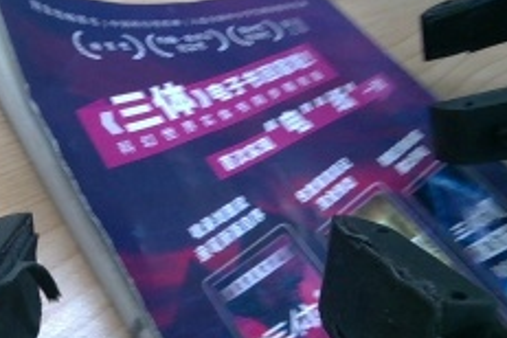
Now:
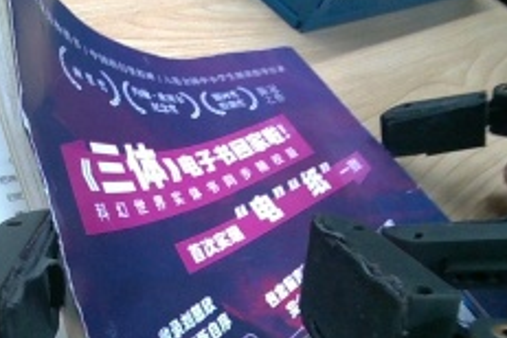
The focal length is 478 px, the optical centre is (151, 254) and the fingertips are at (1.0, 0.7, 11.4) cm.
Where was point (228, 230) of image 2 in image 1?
[258, 141]
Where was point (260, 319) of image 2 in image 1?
[292, 212]
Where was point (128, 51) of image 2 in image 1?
[151, 8]
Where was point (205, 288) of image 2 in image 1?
[237, 190]
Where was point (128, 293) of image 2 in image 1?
[157, 202]
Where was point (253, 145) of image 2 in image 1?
[280, 70]
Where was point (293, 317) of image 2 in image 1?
[323, 210]
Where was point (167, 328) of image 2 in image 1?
[199, 224]
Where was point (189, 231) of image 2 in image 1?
[220, 145]
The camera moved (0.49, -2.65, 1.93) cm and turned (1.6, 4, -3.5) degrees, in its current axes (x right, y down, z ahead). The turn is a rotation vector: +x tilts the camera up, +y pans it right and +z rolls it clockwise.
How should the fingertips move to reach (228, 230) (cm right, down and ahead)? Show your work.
Same point in image 1: (258, 141)
Lens distortion: small
Corrected for the turn = (258, 141) rotated by (-1.6, -4, 3.5) degrees = (229, 162)
Disparity in y = 162 - 230 = -68 px
Pixels from centre = 162 - 254 = -92 px
Depth = (focal length * move down - pixels from centre * move ahead) / disparity = (478 * (-2.65) - (-92) * 1.93) / (-68) = (-1266.7 - (-177.56)) / (-68) = -1089.14 / (-68) = 16.0 cm
Right of the camera = (x - centre x) * depth / focal length = (228 - 151) * 16.0 / 478 = 2.6 cm
Down from the camera = (y - centre y) * depth / focal length = (230 - 254) * 16.0 / 478 = -0.8 cm
Offset = (right, down, depth) - fingertips = (2.6, -0.8, 16.0) - (1.0, 0.7, 11.4) = (1.6, -1.5, 4.6) cm
Between the fingers? no
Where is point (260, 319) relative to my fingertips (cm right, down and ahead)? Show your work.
Same point in image 1: (292, 212)
Lens distortion: small
Corrected for the turn = (292, 212) rotated by (-1.6, -4, 3.5) degrees = (258, 234)
Disparity in y = 234 - 319 = -85 px
Pixels from centre = 234 - 254 = -20 px
Depth = (focal length * move down - pixels from centre * move ahead) / disparity = (478 * (-2.65) - (-20) * 1.93) / (-85) = (-1266.7 - (-38.6)) / (-85) = -1228.1 / (-85) = 14.4 cm
Right of the camera = (x - centre x) * depth / focal length = (260 - 151) * 14.4 / 478 = 3.3 cm
Down from the camera = (y - centre y) * depth / focal length = (319 - 254) * 14.4 / 478 = 2.0 cm
Offset = (right, down, depth) - fingertips = (3.3, 2.0, 14.4) - (1.0, 0.7, 11.4) = (2.3, 1.3, 3.0) cm
Between the fingers? no
